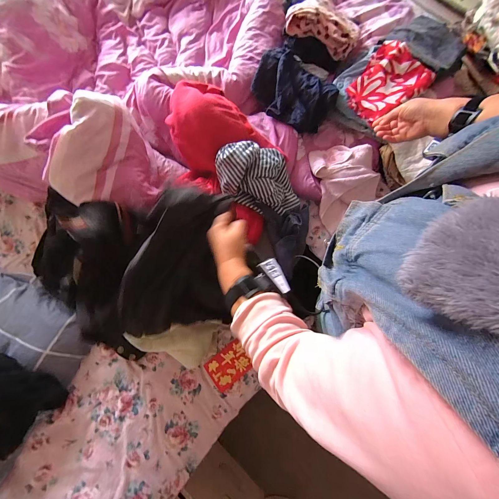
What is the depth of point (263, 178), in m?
0.567
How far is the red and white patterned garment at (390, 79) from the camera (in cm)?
70.1
